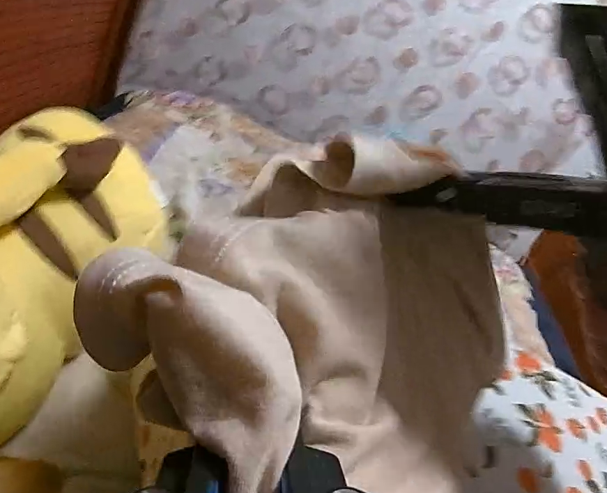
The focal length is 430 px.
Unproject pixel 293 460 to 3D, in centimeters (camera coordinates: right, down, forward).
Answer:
(-0.1, 4.6, 8.5)

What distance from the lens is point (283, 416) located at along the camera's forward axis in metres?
0.088

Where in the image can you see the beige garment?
(352, 333)

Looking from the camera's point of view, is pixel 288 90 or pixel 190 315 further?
pixel 288 90

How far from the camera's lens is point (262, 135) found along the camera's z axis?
1237 millimetres

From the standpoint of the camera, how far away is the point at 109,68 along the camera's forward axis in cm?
95.3

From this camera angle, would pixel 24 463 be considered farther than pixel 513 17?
No

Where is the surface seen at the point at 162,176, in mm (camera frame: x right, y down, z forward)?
(-262, -138, 780)

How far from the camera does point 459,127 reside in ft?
6.140

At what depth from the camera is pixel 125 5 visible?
0.851 meters

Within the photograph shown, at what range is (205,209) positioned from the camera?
788 mm

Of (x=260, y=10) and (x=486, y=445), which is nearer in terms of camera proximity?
(x=486, y=445)

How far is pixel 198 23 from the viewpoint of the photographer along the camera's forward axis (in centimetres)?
173.1

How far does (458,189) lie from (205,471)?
0.144 metres

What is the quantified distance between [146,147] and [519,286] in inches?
45.54

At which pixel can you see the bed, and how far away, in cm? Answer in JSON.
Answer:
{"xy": [603, 472], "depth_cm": 25.3}

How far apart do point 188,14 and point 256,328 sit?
6.601 ft

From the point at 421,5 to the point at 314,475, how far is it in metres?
1.991

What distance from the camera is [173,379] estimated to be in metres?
0.087
